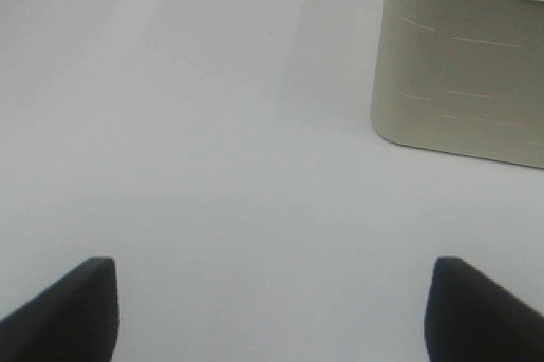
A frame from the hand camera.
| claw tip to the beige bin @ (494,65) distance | 31.0 centimeters |
